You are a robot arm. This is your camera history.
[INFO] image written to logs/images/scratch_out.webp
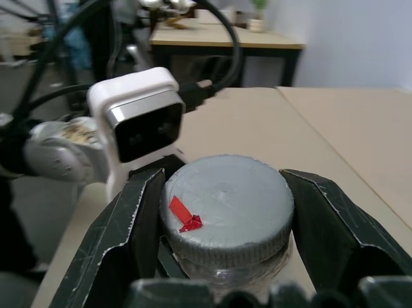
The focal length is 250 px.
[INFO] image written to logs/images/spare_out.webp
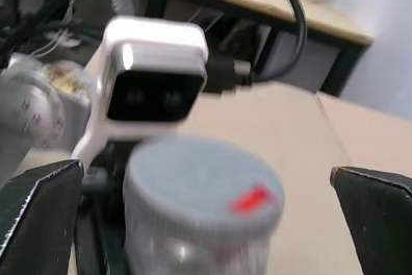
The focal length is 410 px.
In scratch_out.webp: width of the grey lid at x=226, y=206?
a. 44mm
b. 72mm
a
